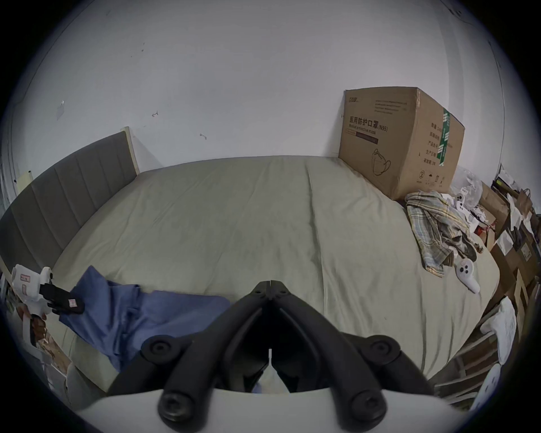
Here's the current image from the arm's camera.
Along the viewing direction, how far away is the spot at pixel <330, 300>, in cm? Depth: 24.9 cm.
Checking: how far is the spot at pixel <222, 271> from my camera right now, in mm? 303 mm from the camera.
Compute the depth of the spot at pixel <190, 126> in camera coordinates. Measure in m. Somewhere near 0.834 m.
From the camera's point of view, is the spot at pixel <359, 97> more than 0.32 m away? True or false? True
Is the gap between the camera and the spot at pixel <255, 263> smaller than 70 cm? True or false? True
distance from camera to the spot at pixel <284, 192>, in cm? 57.3 cm, roughly.
